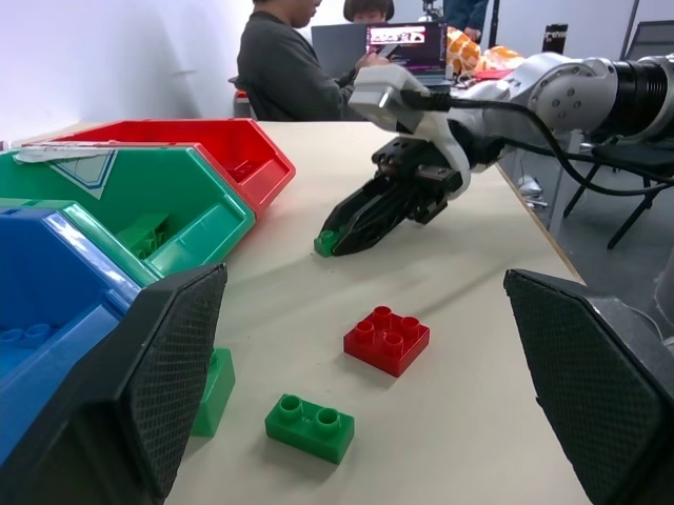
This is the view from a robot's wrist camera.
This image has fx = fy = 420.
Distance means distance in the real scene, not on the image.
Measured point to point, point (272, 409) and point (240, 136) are 11.7 in apart.
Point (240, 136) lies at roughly 15.7 in from the camera.
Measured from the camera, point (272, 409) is 6.8 in away.
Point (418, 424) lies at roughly 6.8 in from the camera.
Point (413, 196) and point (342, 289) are 3.9 in apart.
